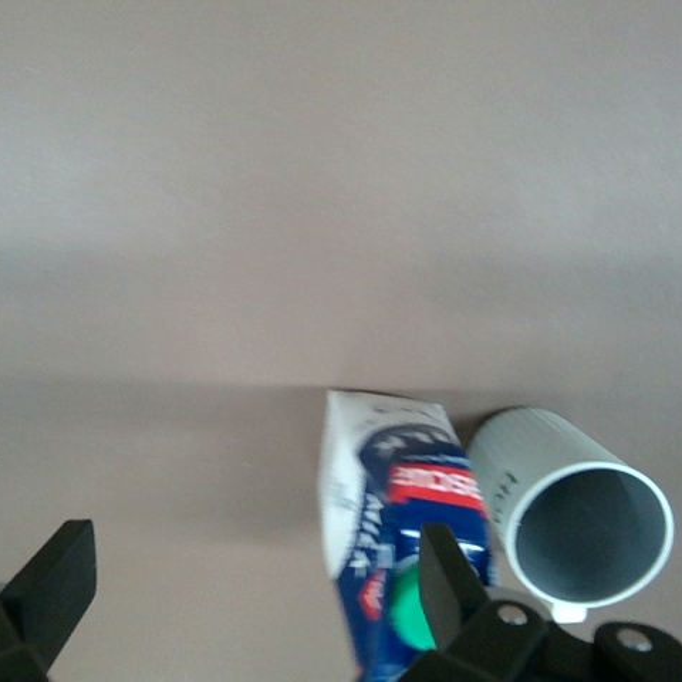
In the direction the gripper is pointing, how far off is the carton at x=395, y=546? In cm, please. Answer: 2.9cm
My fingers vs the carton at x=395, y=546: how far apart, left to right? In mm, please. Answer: right by 47mm
